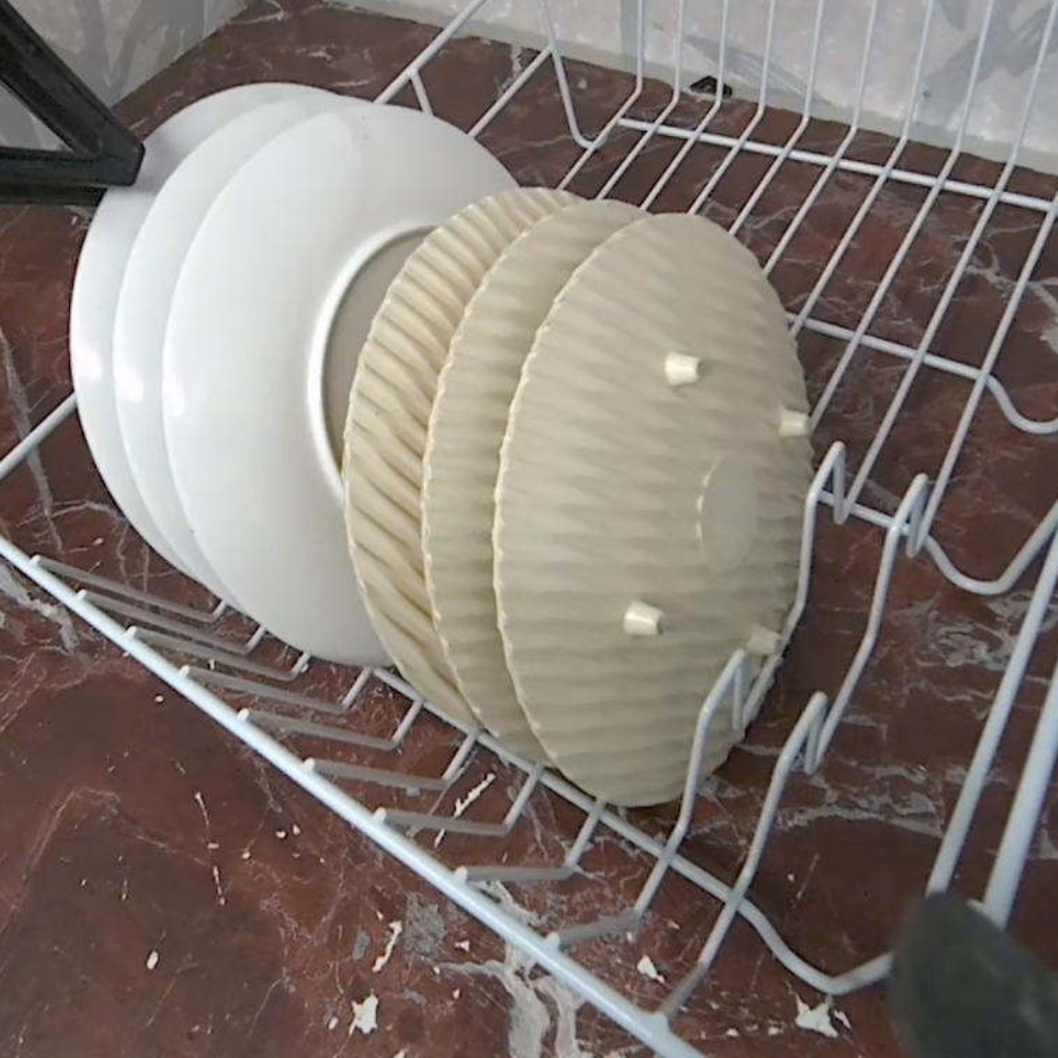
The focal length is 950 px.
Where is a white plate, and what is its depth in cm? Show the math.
Pixel: (368, 170)
Endpoints: (244, 611), (379, 107)
Span in the image = √((379 - 244)² + (611 - 107)²) = 522 px
Physical span ≈ 17.9 cm
Depth = focal length × physical span / span in the image = 950 × 17.9 / 522 = 32.6 cm
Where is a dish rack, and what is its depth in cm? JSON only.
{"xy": [947, 112], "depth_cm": 54.4}
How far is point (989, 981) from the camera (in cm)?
8.0
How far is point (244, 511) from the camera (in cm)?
31.5
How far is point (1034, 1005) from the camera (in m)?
0.075
